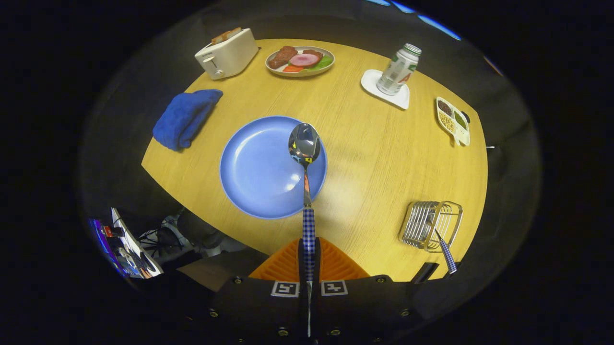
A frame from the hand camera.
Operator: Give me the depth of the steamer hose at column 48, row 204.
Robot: Steamer hose not visible.
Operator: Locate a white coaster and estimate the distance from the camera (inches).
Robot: column 401, row 97, 12.6 inches
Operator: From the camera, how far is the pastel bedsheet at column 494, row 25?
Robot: No pastel bedsheet visible.
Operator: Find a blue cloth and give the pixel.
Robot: column 184, row 117
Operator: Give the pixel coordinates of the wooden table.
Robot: column 374, row 158
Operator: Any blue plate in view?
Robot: Yes.
